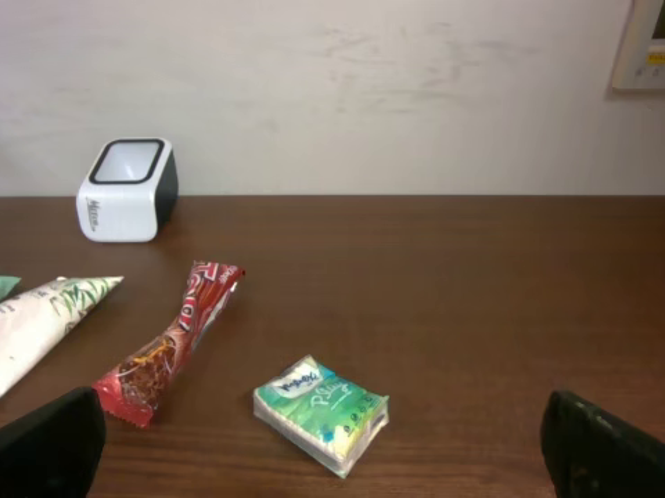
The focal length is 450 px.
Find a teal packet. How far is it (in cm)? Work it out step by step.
Location: (319, 408)
Edge pixels: (280, 376), (370, 441)
Apparent size = sqrt((370 - 280)^2 + (441 - 376)^2) = 111 px
Actual size ≈ 7.1 cm
Distance = focal length * actual size / apparent size = 450 * 7.1 / 111 = 28.8 cm
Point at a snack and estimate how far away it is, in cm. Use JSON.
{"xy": [132, 388], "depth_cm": 30.4}
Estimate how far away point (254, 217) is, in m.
0.58
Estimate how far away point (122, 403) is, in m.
0.30
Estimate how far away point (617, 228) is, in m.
0.55
